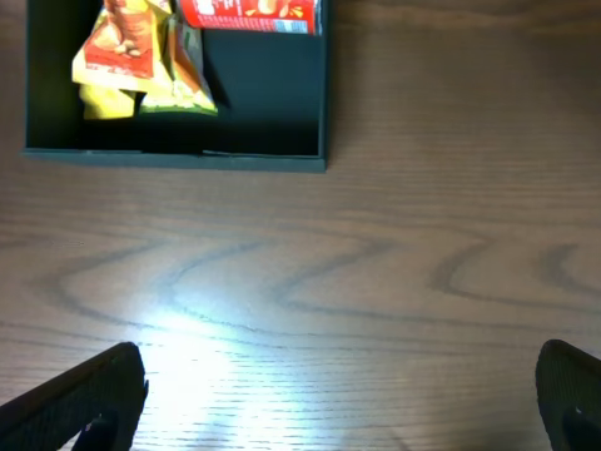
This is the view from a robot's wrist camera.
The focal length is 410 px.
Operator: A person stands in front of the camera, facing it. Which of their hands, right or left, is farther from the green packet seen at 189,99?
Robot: Left
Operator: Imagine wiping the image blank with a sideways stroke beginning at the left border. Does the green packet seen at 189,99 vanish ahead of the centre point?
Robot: Yes
